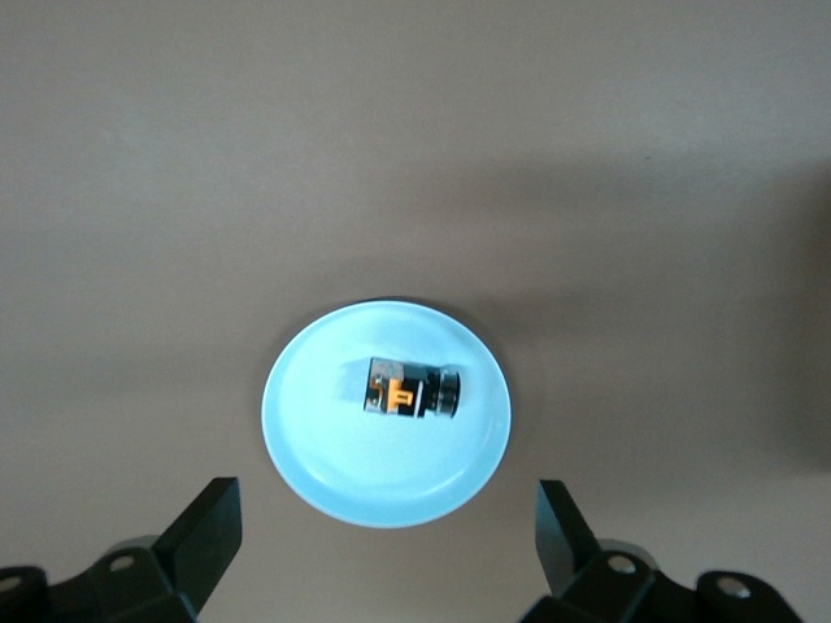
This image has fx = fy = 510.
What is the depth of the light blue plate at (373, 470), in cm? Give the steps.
True size ≈ 18.3 cm
Opposite edges: (262, 414), (509, 414)
Apparent size = 509 - 262 = 247 px
Distance from the camera = focal length * true size / apparent size = 510 * 18.3 / 247 = 37.8 cm
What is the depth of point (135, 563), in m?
0.104
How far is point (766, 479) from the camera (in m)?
0.416
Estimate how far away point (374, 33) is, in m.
0.322
